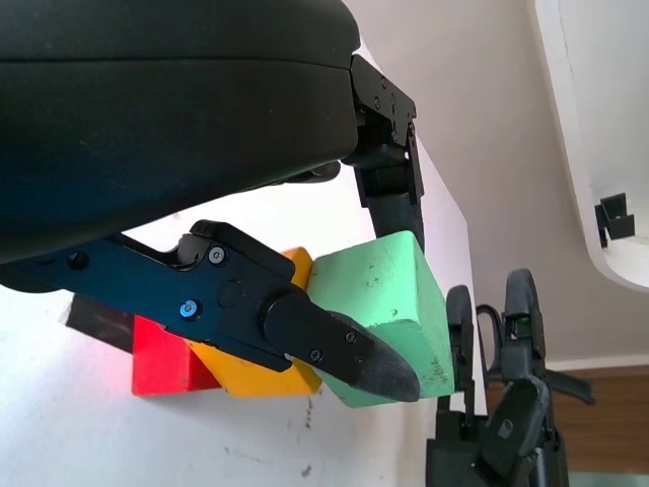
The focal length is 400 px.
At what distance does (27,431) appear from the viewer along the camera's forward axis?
151 millimetres

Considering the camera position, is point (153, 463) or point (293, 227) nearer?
point (153, 463)

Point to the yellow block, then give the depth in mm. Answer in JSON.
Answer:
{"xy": [251, 379], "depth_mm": 160}

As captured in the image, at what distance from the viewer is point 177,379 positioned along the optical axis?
166 mm

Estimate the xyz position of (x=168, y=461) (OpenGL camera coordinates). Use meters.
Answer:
(-0.077, -0.109, -0.195)

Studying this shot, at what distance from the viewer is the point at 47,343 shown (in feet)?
0.532

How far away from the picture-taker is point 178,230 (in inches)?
8.91

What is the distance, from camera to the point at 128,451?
180mm

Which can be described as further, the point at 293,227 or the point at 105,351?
the point at 293,227

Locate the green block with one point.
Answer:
(390,316)

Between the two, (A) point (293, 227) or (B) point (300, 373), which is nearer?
(B) point (300, 373)

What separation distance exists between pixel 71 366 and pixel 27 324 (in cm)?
2.5

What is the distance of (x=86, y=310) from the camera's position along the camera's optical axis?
177 millimetres

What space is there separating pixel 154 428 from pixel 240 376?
0.224ft

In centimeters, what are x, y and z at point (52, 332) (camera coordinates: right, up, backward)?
(-11.3, -3.8, -16.4)

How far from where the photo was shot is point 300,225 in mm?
322

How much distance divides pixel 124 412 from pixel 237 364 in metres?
0.070

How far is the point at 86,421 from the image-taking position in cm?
16.8

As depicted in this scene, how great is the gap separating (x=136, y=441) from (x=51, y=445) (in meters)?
0.037
